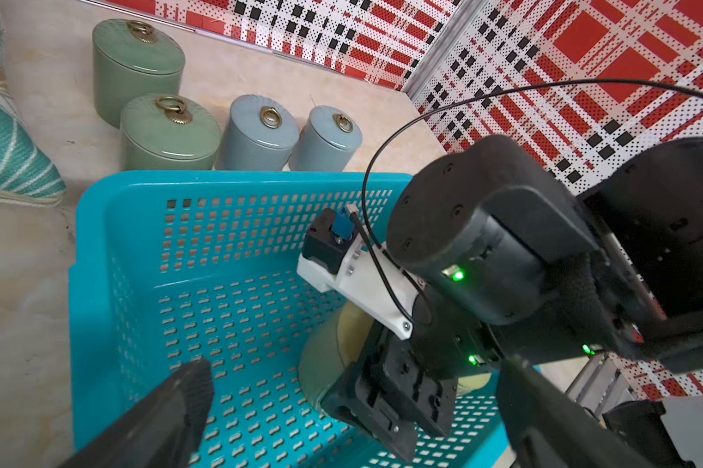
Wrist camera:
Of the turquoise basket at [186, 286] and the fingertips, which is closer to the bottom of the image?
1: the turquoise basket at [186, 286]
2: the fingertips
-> 2: the fingertips
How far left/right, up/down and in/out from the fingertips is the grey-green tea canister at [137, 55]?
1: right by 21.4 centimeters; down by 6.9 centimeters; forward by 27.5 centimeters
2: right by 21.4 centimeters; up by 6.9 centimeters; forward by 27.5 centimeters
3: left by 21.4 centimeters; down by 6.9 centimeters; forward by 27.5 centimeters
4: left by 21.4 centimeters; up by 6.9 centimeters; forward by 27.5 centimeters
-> 4: left by 21.4 centimeters; up by 6.9 centimeters; forward by 27.5 centimeters
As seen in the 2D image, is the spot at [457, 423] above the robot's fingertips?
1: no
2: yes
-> 1: no
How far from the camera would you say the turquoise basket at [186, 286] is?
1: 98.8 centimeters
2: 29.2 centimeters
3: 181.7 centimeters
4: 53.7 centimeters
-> 2: 29.2 centimeters
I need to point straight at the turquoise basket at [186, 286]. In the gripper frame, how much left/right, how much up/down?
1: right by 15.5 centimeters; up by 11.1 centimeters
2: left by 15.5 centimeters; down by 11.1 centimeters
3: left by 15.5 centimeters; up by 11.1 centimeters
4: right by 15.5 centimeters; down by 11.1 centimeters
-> 2: left by 15.5 centimeters; down by 11.1 centimeters
